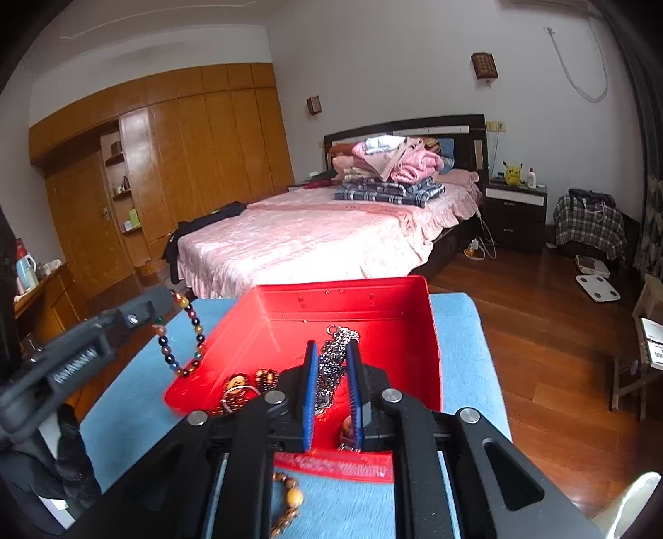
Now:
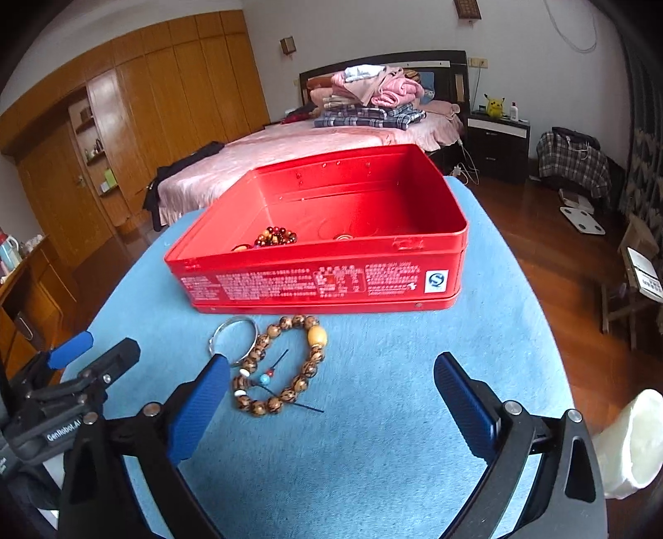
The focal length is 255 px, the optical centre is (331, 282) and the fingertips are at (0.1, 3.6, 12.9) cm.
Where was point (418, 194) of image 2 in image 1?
[420, 335]
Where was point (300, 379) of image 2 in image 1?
[276, 528]
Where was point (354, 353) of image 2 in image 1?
[324, 514]
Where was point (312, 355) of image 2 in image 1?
[288, 513]
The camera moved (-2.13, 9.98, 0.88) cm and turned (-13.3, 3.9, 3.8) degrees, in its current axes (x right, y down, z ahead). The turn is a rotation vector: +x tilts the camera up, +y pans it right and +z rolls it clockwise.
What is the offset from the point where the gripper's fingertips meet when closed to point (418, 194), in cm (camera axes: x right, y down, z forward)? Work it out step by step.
In image 1: (420, 335)
Lens distortion: too large to triangulate
Depth ~ 30.2 cm
Right of the camera ~ 11.2 cm
Down from the camera ~ -11.4 cm
From the fingertips = (right, down, depth) - fingertips = (11.2, -11.4, 30.2) - (0.1, 3.6, 12.9) = (11.1, -15.0, 17.3) cm
Is that point where the fingertips would close? no
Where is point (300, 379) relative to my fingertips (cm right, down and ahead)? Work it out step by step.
In image 1: (276, 528)
Lens distortion: too large to triangulate
Depth ~ 15.4 cm
Right of the camera ~ -2.0 cm
Down from the camera ~ 6.1 cm
From the fingertips = (right, down, depth) - fingertips = (-2.0, 6.1, 15.4) - (0.1, 3.6, 12.9) = (-2.1, 2.5, 2.5) cm
Is that point where the fingertips would close? no
